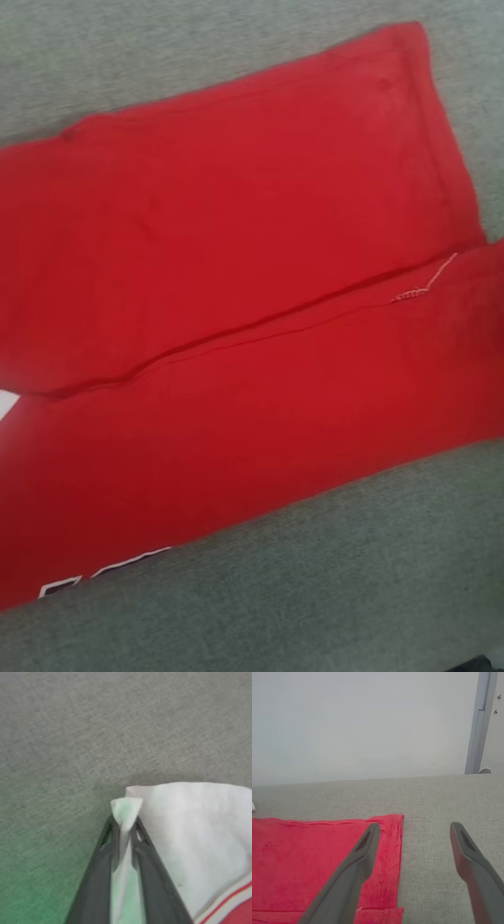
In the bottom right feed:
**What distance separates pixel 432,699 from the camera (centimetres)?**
approximately 44.2 centimetres

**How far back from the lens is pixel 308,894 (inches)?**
approximately 7.9 inches

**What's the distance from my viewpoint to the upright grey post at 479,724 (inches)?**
approximately 18.2 inches

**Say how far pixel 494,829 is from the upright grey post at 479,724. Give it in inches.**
approximately 15.0 inches

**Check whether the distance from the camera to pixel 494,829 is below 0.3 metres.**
yes

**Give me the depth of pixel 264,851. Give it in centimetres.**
approximately 25.7 centimetres

